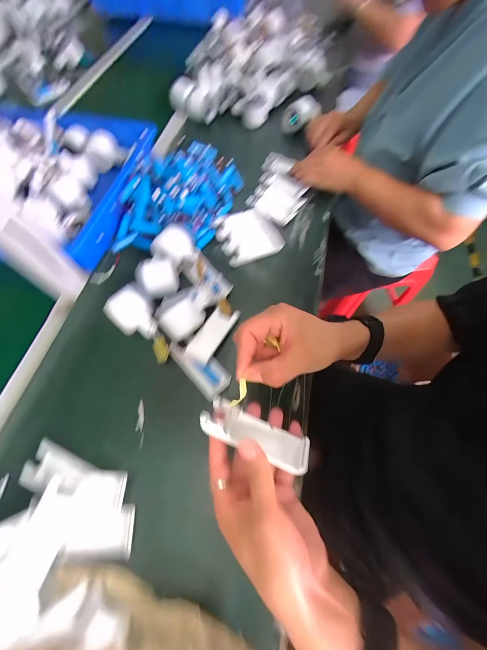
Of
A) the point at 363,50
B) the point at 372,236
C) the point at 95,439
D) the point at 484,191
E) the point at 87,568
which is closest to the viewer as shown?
the point at 87,568

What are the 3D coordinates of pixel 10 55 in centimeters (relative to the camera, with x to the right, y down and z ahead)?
(-81.6, -94.5, 86.8)

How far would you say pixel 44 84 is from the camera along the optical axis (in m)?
0.777

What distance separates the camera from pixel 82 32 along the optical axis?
1.249m

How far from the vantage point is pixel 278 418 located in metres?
0.259

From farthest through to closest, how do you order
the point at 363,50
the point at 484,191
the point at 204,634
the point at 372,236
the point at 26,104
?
the point at 363,50, the point at 26,104, the point at 372,236, the point at 484,191, the point at 204,634

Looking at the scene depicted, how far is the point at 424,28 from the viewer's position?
0.472 meters

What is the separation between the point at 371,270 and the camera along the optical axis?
0.696 metres

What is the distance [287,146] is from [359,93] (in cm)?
73.6

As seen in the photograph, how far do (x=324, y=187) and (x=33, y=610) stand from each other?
2.423 ft

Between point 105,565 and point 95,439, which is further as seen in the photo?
point 95,439

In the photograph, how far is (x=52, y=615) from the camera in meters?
0.246

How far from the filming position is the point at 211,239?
480mm

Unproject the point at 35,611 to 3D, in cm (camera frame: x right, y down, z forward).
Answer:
(-20.7, 28.5, 24.6)

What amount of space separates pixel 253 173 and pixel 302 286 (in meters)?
0.443

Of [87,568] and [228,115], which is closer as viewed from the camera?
[87,568]

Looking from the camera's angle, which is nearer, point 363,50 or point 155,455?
point 155,455

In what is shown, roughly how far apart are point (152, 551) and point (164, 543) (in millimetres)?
14

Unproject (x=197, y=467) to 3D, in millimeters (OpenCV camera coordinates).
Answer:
(-65, 203, 352)

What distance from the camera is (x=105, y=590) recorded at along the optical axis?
268 millimetres

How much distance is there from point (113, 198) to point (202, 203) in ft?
0.534

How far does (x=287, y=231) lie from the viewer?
49.4 cm

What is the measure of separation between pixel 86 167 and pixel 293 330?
0.596 meters
